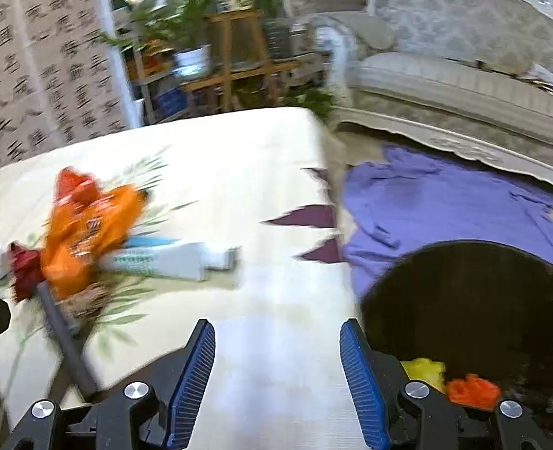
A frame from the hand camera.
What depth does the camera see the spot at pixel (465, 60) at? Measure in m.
1.577
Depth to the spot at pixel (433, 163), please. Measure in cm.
147.2
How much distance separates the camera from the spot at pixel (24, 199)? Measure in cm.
33.9
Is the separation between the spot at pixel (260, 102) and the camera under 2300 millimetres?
yes
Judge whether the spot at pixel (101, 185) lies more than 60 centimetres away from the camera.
no
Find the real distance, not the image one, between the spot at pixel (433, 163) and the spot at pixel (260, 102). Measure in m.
0.909
